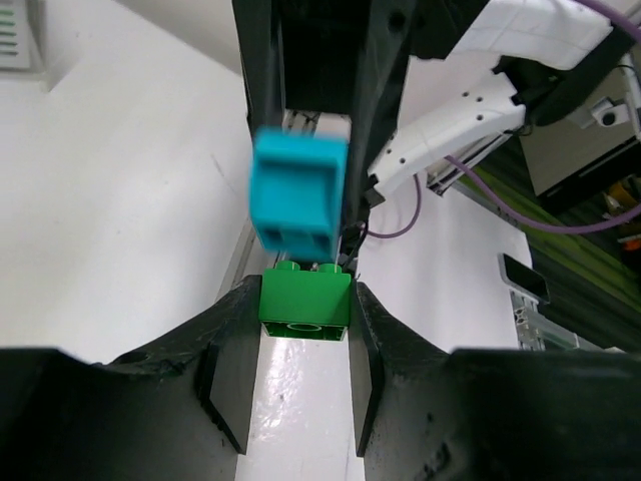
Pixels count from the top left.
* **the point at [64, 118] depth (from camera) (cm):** 50
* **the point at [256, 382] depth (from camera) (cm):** 46
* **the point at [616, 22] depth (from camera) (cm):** 36
